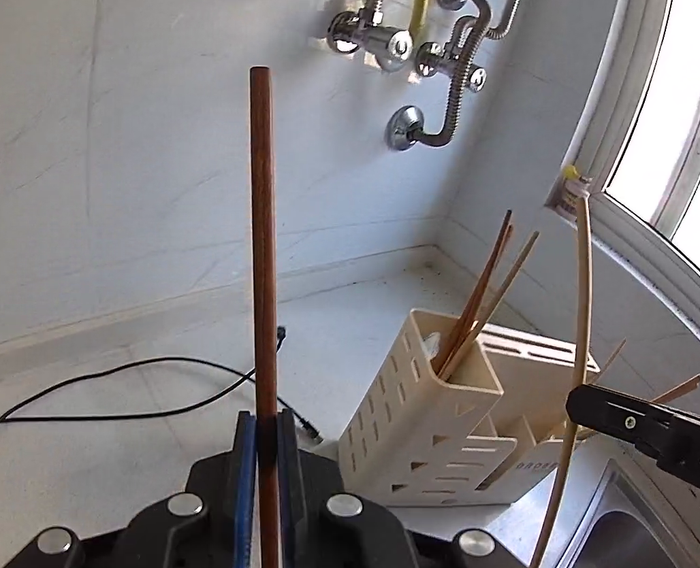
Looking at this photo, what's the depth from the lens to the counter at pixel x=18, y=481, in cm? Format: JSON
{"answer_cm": 23.4}
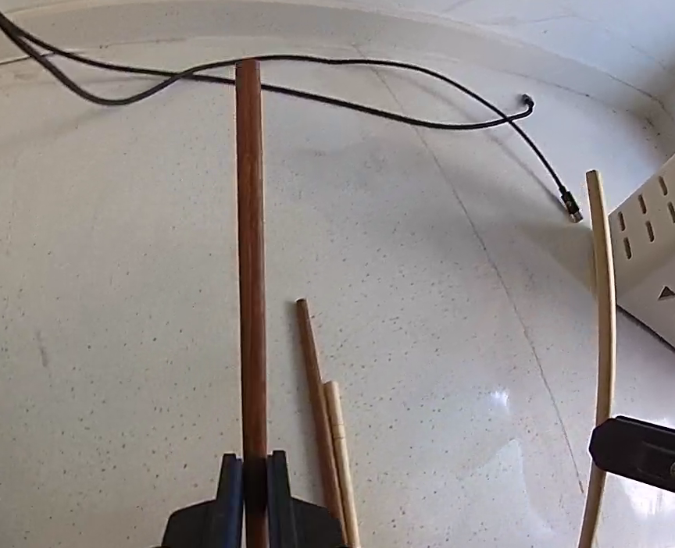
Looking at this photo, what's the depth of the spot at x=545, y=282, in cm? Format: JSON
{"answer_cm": 30.2}
